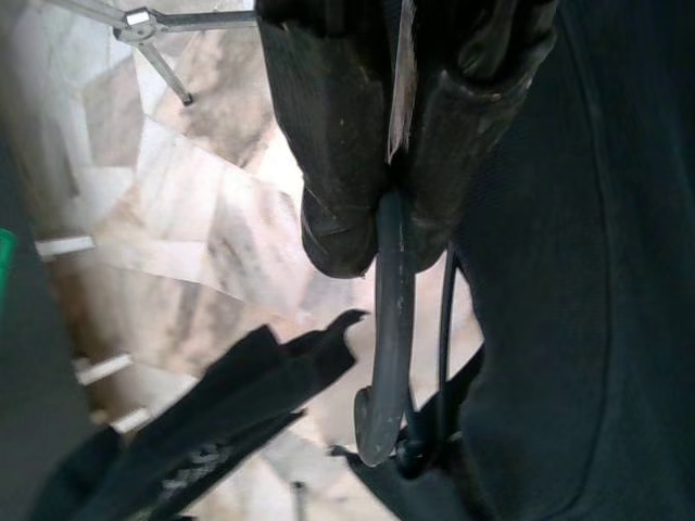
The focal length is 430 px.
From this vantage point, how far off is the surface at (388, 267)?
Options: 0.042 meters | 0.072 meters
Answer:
0.072 meters
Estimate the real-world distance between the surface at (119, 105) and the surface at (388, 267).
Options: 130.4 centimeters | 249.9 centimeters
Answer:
130.4 centimeters
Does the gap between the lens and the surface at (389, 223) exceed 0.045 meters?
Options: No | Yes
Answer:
Yes
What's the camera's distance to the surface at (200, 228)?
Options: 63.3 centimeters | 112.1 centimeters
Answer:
112.1 centimeters
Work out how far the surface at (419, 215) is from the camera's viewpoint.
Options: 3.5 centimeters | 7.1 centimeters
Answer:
7.1 centimeters
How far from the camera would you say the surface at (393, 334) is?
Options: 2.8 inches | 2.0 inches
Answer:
2.8 inches
